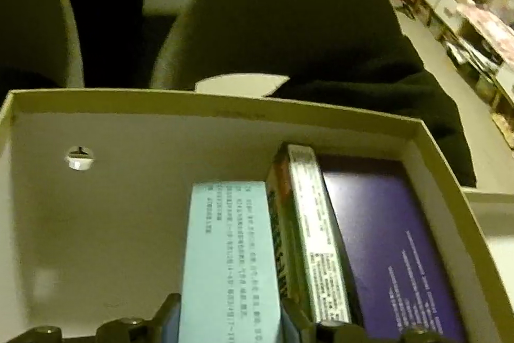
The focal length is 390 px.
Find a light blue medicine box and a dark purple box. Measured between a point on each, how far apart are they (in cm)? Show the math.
Light blue medicine box: at (230, 288), depth ≈ 13.8 cm
Dark purple box: at (392, 262), depth ≈ 20.2 cm
Difference in the image plane ≈ 8.9 cm
Depth difference = 20.2 − 13.8 = 6.4 cm
Straight-line distance = √(difference in the image plane² + depth difference²) = √(8.9² + 6.4²) = 11.0 cm
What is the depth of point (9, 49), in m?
0.51
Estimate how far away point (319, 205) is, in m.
0.21
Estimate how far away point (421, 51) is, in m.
2.29
